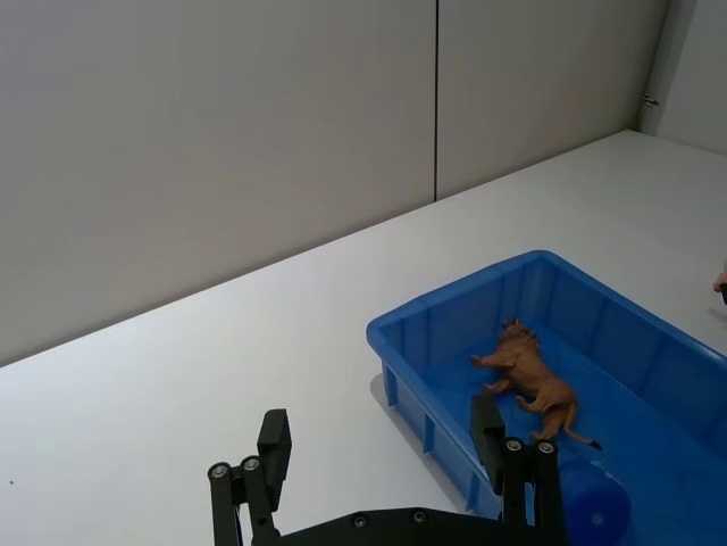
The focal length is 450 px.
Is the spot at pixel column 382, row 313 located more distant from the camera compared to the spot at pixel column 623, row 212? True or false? false
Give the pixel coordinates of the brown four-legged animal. column 533, row 377
